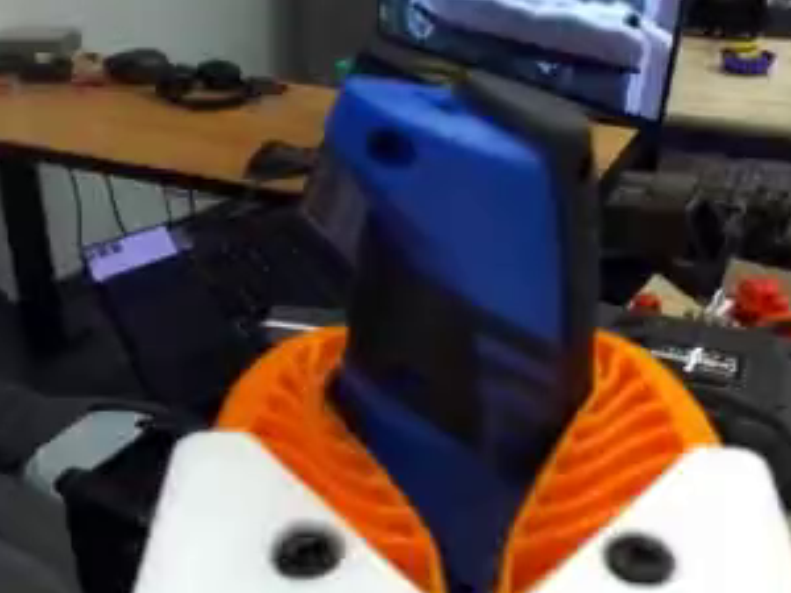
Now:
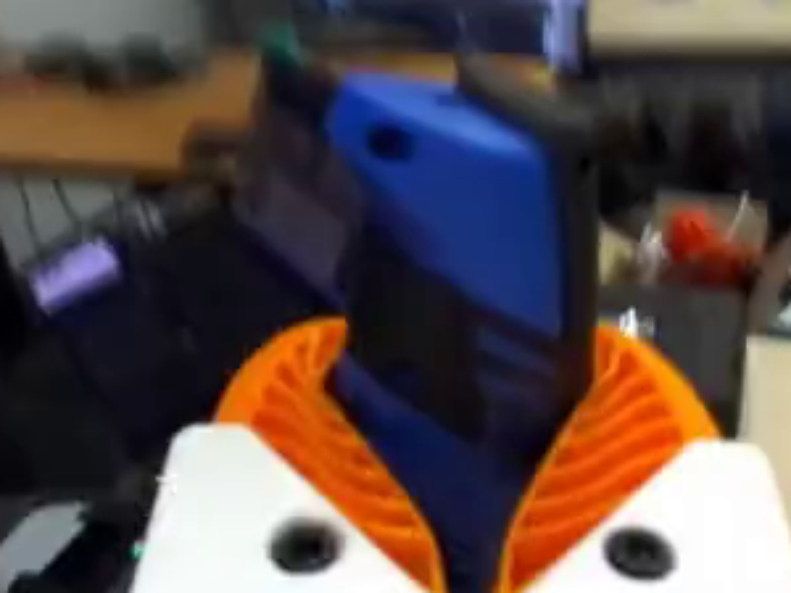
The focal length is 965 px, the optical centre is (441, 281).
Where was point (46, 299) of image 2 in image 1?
[103, 276]
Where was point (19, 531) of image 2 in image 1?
[73, 429]
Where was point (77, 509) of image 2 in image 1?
[136, 418]
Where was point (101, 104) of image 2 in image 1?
[176, 116]
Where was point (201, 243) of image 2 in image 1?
[263, 245]
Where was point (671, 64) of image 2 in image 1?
[743, 149]
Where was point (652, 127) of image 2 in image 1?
[709, 218]
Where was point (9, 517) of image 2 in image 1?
[63, 416]
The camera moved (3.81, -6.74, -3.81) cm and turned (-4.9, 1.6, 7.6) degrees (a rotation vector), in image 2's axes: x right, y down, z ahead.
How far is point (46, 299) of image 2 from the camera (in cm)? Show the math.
In image 1: (103, 276)
Lens distortion: small
Without the rotation = (103, 276) rotated by (4.9, -1.6, -7.6) degrees = (69, 240)
Parallax in y = 240 - 299 = -59 px
Pixels from centre = 240 - 281 = -41 px
Depth = (focal length · move down - pixels from centre · move ahead) / parallax = (965 · (-6.74) - (-41) · (-3.81)) / (-59) = (-6504.1 - 156.21) / (-59) = -6660.31 / (-59) = 112.9 cm
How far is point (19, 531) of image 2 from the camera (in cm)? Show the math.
In image 1: (73, 429)
Lens distortion: small
Without the rotation = (73, 429) rotated by (4.9, -1.6, -7.6) degrees = (64, 396)
Parallax in y = 396 - 531 = -135 px
Pixels from centre = 396 - 281 = 115 px
Depth = (focal length · move down - pixels from centre · move ahead) / parallax = (965 · (-6.74) - 115 · (-3.81)) / (-135) = (-6504.1 - (-438.15)) / (-135) = -6065.95 / (-135) = 44.9 cm
